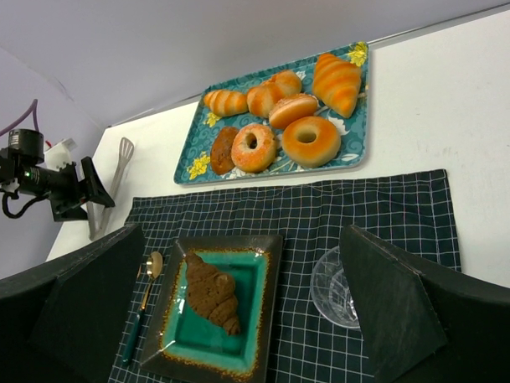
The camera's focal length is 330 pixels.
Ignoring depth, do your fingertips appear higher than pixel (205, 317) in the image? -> yes
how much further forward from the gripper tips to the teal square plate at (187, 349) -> 4.7 centimeters
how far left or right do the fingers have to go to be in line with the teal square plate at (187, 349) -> left: 7.4 centimeters
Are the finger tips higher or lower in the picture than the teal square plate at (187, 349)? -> higher
